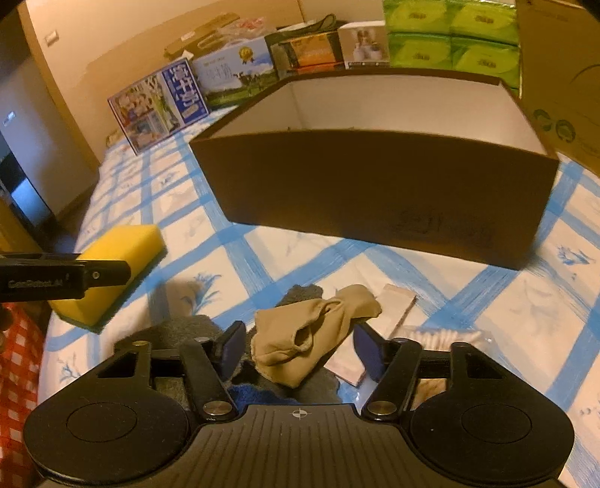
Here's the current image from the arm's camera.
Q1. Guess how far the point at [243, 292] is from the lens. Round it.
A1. 27cm.

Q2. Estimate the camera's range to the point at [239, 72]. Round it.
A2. 69cm.

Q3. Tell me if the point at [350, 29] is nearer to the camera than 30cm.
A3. No.

